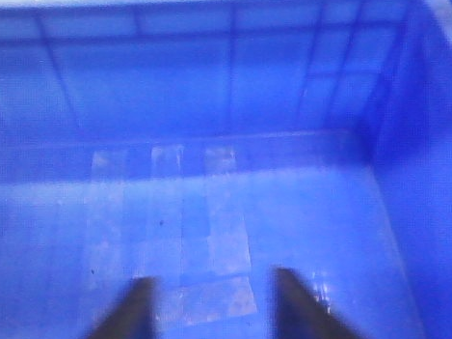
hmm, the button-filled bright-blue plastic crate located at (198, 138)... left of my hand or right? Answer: Going by the photo, left.
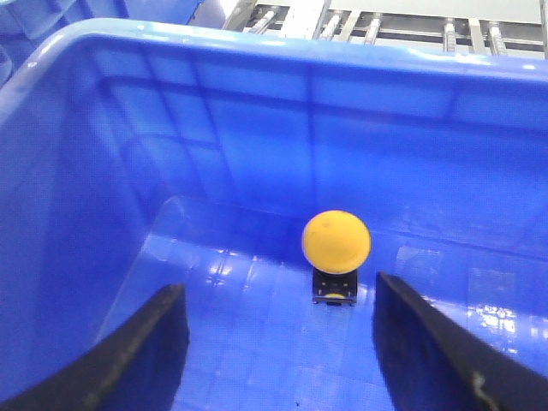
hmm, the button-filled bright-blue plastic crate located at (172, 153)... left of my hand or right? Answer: Going by the photo, left.
